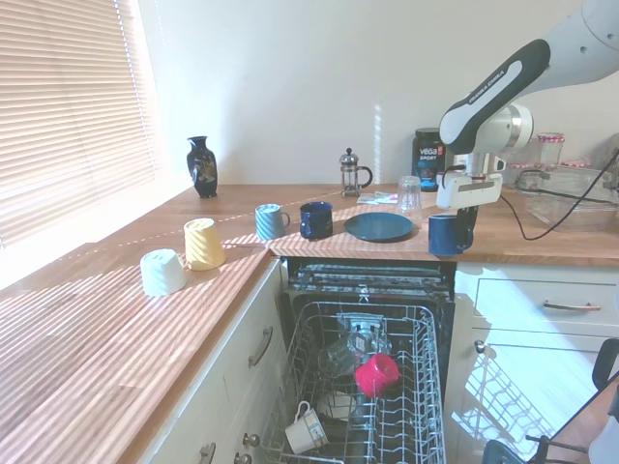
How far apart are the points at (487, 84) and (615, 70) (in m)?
0.172
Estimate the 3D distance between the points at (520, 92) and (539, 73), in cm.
3.8
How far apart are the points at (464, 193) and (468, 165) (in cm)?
6.2
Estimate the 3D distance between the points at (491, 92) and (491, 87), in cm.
0.8
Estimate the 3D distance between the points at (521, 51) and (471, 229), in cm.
42.8
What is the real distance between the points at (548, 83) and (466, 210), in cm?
35.1
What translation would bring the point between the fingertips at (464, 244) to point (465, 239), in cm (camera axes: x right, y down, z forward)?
-0.5, -1.2, -1.8
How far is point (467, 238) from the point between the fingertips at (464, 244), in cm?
2.3
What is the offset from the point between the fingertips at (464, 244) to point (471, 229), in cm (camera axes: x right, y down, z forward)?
0.9, -3.5, -1.7
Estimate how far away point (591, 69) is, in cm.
55.0
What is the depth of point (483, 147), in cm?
74.2
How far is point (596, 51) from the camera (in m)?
0.528
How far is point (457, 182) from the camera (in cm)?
83.9
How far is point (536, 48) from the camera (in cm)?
57.5
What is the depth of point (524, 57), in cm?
58.9
